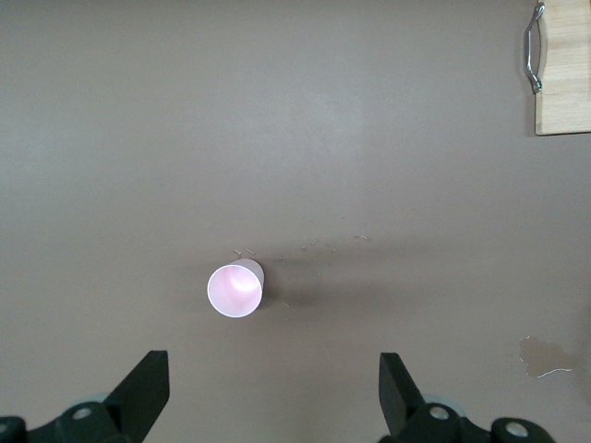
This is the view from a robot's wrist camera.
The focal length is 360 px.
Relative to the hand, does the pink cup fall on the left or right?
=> left
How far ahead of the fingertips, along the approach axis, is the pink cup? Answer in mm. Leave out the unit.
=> 388
